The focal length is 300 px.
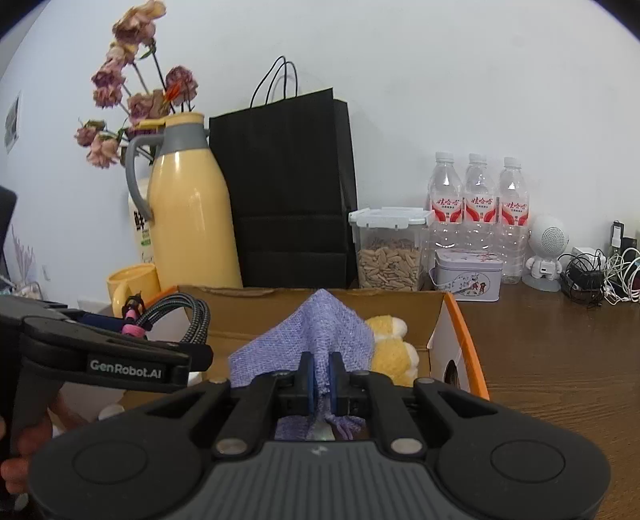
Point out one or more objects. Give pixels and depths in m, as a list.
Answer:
- yellow plush toy [392, 348]: 0.217 m
- purple woven cloth pouch [320, 324]: 0.160 m

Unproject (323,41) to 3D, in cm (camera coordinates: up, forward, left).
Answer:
(48.7, 43.6, -0.4)

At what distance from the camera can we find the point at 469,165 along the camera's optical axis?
0.449 meters

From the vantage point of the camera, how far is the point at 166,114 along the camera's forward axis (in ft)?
1.353

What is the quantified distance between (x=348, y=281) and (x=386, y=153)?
249 mm

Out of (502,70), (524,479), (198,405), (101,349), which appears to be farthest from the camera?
(502,70)

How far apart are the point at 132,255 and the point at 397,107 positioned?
0.827 meters

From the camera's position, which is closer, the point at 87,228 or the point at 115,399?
the point at 115,399

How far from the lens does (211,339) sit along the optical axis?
0.358m

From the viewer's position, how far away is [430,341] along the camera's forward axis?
296 millimetres

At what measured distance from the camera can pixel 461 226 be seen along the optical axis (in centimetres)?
45.7

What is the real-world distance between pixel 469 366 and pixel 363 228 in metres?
0.295

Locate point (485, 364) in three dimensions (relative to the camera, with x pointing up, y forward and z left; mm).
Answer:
(-79, 273, -174)

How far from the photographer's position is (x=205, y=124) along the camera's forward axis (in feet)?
1.830

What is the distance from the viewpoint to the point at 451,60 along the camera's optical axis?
1.269ft

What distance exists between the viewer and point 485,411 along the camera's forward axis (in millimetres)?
67

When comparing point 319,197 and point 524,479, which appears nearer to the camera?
point 524,479

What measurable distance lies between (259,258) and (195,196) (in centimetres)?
17.4
